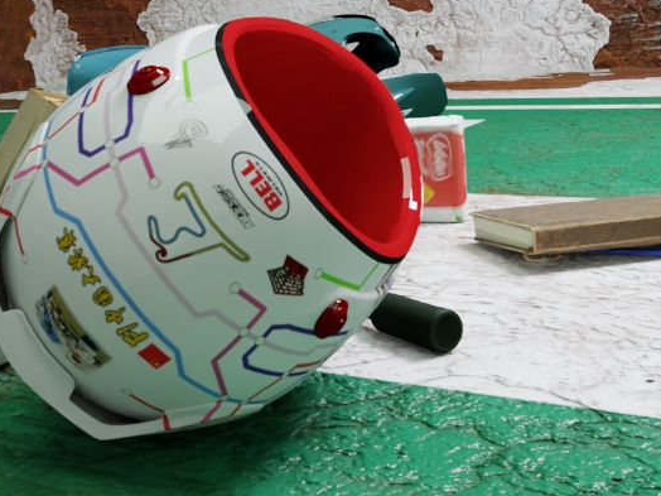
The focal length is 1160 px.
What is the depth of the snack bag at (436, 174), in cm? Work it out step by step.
Endpoints: (435, 115), (444, 222)
Physical size ≈ 11.6 cm
Apparent size = √((444 - 435)² + (222 - 115)²) = 107 px
Distance from the camera = focal length · physical size / apparent size = 1160 · 11.6 / 107 = 125.8 cm
